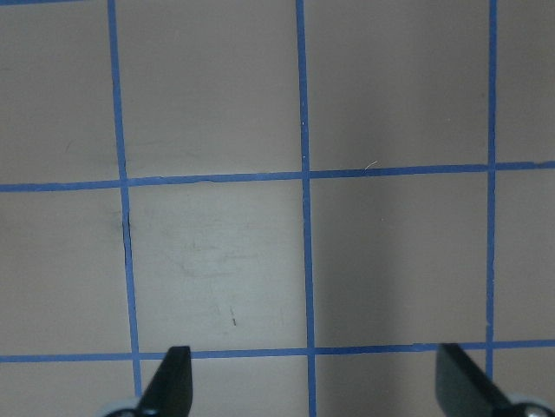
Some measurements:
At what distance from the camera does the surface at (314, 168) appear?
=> 0.526 meters
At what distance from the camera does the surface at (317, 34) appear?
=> 0.511 meters
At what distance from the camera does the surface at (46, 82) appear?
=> 0.524 meters
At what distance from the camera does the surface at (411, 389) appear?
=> 0.547 meters
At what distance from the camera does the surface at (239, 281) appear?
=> 0.540 meters
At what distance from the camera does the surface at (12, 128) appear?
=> 0.530 meters
